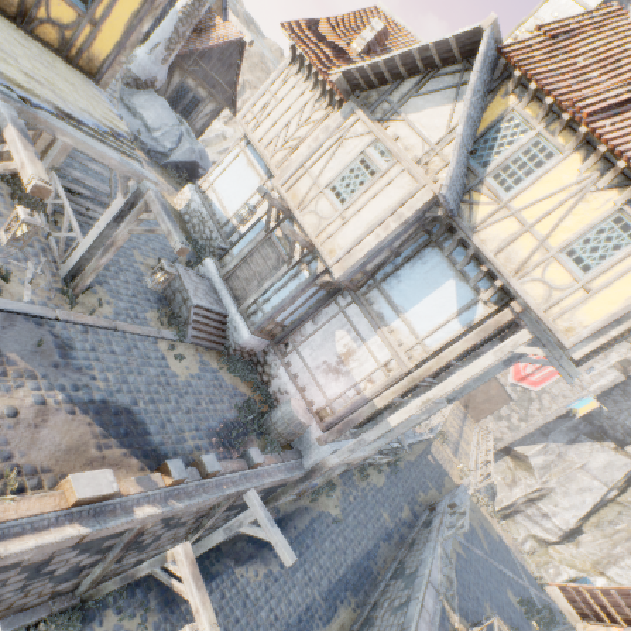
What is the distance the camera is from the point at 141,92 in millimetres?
20851

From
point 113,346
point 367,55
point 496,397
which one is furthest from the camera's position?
point 496,397

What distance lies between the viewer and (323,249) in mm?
12448

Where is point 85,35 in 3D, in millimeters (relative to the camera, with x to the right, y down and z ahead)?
(-4667, -5563, 9329)

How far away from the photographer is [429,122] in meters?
12.1

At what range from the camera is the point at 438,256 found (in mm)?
12194

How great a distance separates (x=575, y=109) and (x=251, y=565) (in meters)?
13.7

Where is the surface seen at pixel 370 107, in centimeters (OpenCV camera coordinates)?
(138, -546, 1303)

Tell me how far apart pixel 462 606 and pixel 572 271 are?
38.0ft

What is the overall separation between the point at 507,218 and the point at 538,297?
1962mm

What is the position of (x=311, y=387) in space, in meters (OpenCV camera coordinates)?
(-0.17, 2.14, 13.06)

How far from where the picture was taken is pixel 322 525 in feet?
51.3

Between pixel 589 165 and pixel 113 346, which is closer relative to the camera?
pixel 113 346

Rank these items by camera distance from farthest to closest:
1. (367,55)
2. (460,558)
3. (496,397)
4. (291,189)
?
(496,397)
(460,558)
(367,55)
(291,189)

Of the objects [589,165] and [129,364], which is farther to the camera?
[589,165]

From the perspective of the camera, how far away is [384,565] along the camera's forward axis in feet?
54.6

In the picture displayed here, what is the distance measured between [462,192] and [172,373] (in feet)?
26.7

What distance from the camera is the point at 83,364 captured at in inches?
328

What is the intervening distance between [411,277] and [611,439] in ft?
133

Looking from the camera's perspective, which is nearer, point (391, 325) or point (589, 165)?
point (589, 165)

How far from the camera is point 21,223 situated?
232 inches

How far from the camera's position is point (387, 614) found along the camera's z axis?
13140mm

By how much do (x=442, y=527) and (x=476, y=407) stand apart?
27.9 metres
